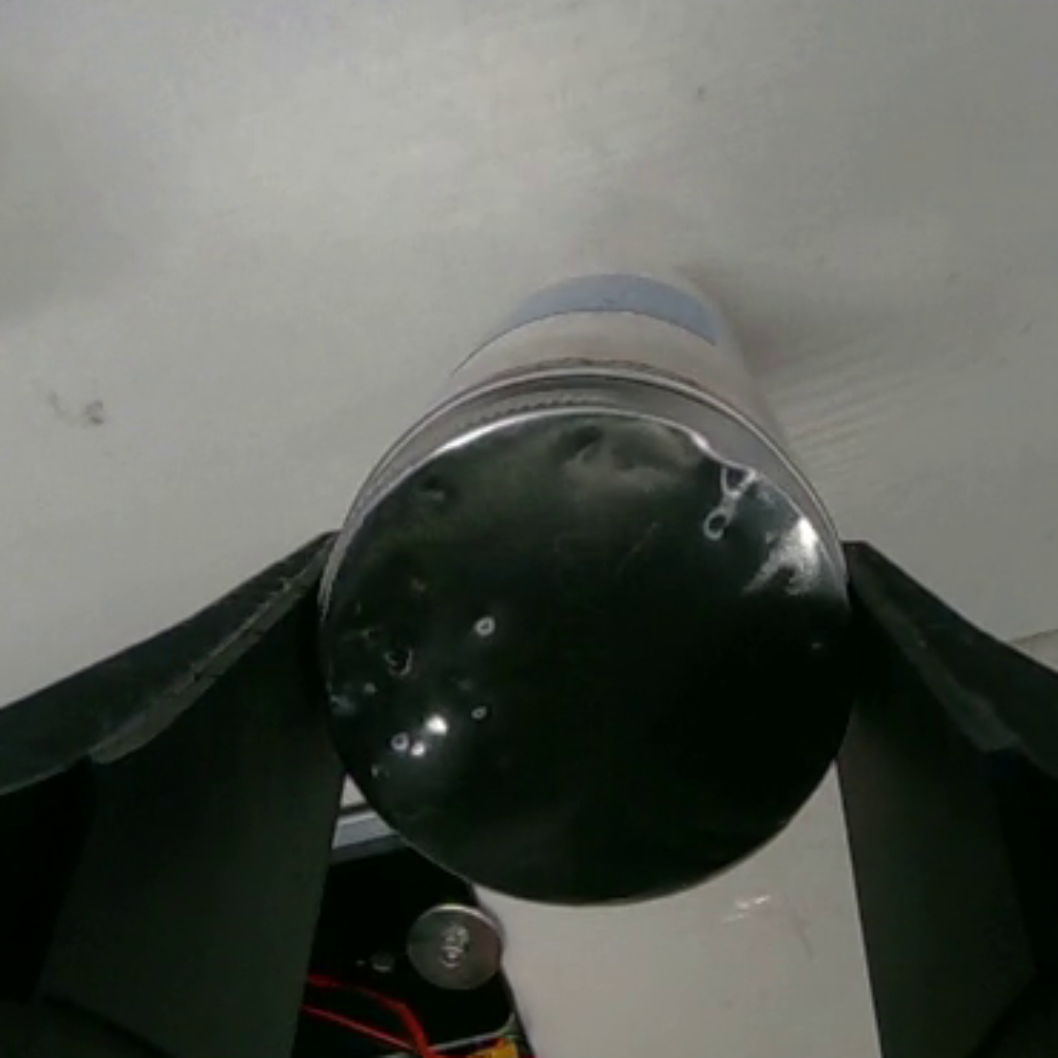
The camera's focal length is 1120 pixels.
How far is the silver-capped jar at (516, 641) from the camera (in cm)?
11.3
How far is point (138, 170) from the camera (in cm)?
30.8
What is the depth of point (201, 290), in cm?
31.4
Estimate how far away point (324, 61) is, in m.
0.300
